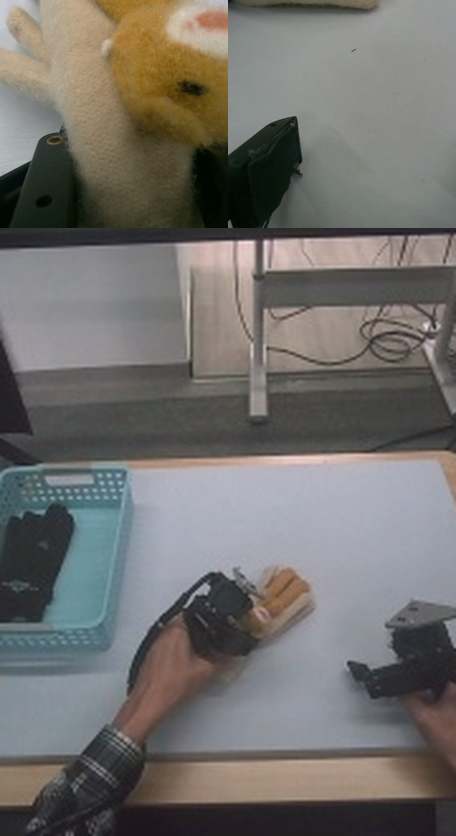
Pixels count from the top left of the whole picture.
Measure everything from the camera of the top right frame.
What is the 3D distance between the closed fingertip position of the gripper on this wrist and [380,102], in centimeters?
1.5

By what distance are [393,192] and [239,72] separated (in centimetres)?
11.3

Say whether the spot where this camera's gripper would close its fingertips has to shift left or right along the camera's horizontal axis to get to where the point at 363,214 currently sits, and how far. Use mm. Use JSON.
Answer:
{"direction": "left", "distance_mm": 18}

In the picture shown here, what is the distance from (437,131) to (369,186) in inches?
1.75

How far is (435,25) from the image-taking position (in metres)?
0.135

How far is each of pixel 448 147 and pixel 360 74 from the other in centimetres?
6.4

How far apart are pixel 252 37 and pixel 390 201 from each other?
5.34 inches

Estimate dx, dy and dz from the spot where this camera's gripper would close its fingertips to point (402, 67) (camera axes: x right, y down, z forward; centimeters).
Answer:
(1.0, -3.5, 1.3)

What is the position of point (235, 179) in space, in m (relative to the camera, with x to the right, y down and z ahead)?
(-0.027, 0.017, 0.058)

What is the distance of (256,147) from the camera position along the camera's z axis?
0.216 feet

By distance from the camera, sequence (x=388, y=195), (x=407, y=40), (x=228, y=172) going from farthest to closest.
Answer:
1. (x=407, y=40)
2. (x=388, y=195)
3. (x=228, y=172)

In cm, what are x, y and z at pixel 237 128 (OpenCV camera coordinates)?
(-5.3, 0.8, 11.8)

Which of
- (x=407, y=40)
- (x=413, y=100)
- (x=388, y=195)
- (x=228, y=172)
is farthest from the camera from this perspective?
(x=407, y=40)

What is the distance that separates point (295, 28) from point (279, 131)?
0.325 feet

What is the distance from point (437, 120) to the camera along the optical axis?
0.103 meters

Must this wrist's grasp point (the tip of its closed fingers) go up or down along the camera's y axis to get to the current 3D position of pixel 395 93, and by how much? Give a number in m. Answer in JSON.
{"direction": "up", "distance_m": 0.018}

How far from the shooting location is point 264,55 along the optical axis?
0.462ft

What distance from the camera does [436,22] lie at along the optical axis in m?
0.137

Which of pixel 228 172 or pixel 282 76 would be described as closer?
pixel 228 172

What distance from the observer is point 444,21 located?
136 mm

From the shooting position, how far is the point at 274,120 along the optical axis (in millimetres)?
116

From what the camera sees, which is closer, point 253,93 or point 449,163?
point 449,163

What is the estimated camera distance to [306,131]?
111 millimetres

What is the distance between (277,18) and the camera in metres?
0.156

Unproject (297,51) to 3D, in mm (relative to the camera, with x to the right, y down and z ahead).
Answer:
(-27, -40, 139)

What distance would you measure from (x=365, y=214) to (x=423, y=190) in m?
0.028
